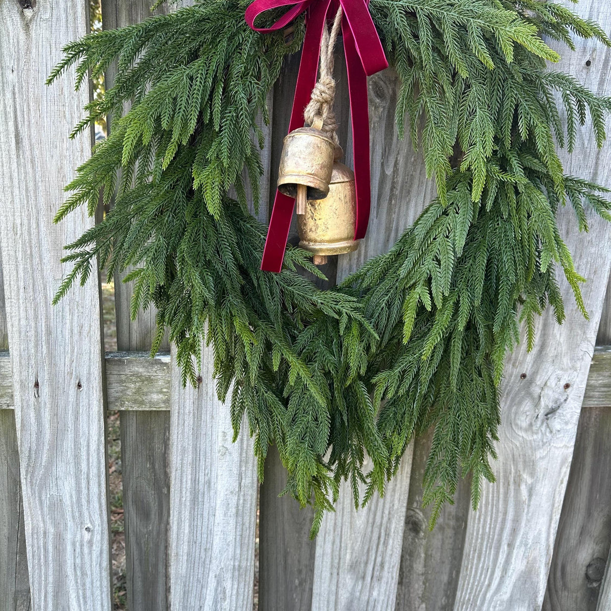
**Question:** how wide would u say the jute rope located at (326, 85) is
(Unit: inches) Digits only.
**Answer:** 1.0

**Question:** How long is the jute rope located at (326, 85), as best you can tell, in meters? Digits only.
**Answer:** 0.173

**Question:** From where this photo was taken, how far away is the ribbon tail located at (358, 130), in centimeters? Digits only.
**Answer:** 108.0

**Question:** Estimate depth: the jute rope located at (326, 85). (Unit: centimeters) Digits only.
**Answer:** 103.9

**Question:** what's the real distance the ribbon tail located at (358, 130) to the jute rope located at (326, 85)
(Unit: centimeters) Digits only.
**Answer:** 7.9

